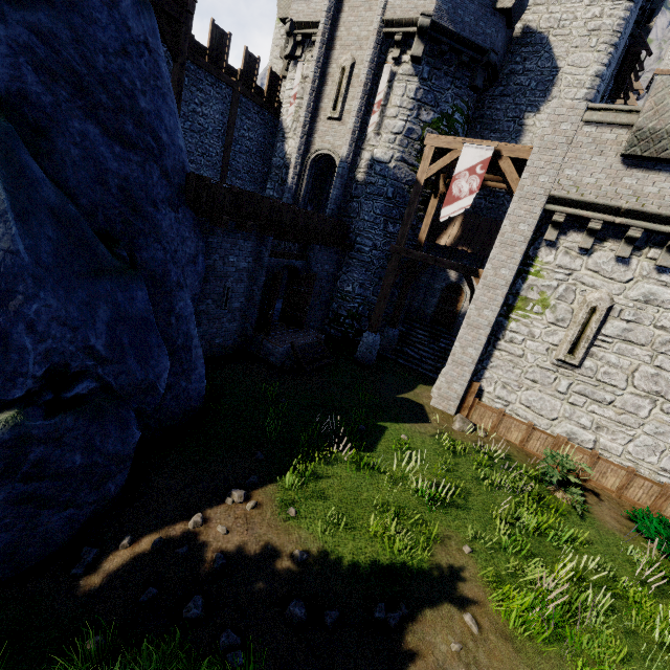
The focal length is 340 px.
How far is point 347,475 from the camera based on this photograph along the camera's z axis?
820 centimetres

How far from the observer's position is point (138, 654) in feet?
14.2

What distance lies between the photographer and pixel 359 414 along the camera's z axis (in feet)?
34.8

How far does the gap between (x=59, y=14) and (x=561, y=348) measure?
1516 cm

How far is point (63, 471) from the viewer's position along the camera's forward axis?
507 cm

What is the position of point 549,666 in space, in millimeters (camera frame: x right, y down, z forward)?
(3527, 5459, 5520)

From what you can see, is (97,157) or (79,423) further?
(97,157)

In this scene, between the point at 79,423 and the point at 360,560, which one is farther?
the point at 360,560

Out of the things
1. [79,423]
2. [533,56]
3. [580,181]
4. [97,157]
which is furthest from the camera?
[533,56]

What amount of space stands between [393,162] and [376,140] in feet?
4.33

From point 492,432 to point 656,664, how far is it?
6910mm

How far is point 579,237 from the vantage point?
10727 millimetres

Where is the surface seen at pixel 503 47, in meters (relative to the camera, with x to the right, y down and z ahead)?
(7.68, -13.14, 15.31)

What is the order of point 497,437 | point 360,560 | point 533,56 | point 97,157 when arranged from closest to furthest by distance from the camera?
point 360,560, point 97,157, point 497,437, point 533,56

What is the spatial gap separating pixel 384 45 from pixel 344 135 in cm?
388

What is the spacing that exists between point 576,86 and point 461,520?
18.6m

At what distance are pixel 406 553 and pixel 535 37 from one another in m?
21.5

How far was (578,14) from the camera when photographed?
1455 cm

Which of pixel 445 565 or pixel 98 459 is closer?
pixel 98 459

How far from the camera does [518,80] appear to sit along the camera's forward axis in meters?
15.9

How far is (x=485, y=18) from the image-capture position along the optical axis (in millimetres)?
13938

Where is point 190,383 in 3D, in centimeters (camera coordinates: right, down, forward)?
(-379, 127, 877)

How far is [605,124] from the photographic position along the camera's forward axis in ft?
31.8
